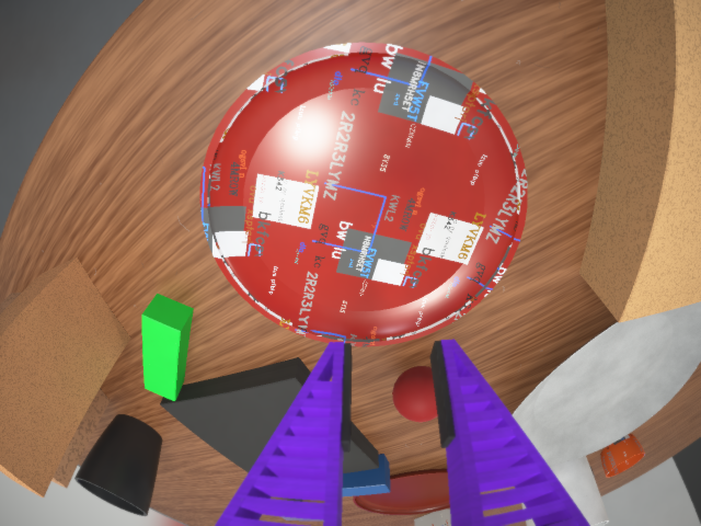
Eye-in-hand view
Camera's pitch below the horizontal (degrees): 58
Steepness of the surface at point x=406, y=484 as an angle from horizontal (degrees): 1
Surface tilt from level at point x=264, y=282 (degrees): 27
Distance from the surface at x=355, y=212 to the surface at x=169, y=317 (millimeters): 144
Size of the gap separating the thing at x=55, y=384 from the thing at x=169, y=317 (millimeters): 24
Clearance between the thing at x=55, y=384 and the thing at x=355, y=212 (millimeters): 130
